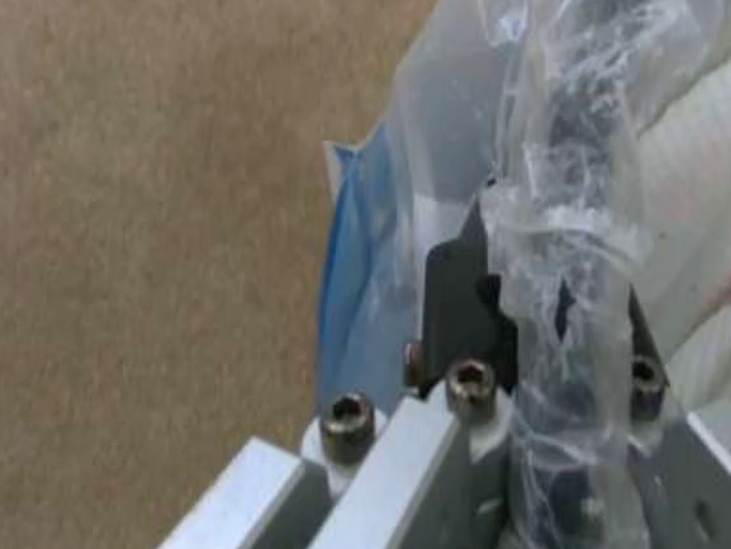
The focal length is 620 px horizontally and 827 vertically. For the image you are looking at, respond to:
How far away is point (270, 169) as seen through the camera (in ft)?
1.56

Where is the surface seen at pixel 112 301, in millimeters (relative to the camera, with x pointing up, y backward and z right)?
(-12, -423, -160)

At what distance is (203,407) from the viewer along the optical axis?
0.41m

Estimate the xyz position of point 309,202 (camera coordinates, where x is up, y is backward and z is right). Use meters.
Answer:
(0.041, -0.472, -0.039)

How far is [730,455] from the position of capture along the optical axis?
2.95 inches

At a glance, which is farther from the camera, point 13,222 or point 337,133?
point 337,133

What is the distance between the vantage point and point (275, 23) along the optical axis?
20.53 inches

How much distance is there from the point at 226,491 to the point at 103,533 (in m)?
0.34

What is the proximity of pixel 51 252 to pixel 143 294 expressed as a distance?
0.197 ft

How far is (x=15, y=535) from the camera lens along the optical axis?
0.37 meters

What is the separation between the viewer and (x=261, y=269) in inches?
17.62

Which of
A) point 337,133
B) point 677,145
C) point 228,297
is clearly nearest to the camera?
point 677,145

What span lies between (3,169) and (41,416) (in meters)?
0.13

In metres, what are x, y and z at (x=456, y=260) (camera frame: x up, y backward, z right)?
(0.002, -0.122, 0.019)

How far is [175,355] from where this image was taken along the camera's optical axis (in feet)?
1.37

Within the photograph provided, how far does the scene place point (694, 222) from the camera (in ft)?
0.46

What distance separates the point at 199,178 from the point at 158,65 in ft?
0.26

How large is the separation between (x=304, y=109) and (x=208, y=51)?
0.268 feet

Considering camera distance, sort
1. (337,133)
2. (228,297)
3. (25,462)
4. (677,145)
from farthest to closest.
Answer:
(337,133) > (228,297) > (25,462) > (677,145)

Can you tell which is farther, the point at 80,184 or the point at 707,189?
the point at 80,184

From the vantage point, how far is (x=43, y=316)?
413 millimetres

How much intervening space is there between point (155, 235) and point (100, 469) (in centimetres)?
11.9
